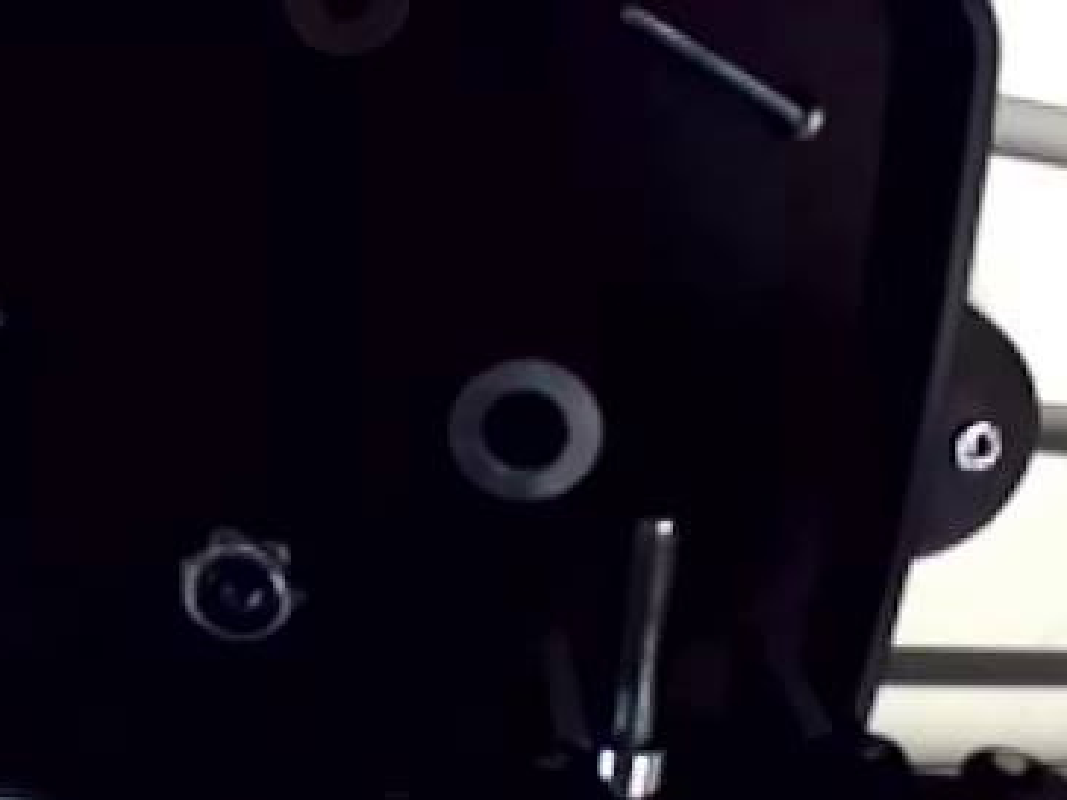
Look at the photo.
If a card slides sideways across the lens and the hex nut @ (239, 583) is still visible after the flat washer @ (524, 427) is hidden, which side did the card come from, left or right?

Right

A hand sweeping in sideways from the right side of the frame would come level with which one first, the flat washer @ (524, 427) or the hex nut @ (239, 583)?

The flat washer

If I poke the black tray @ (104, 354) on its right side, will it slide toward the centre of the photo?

No

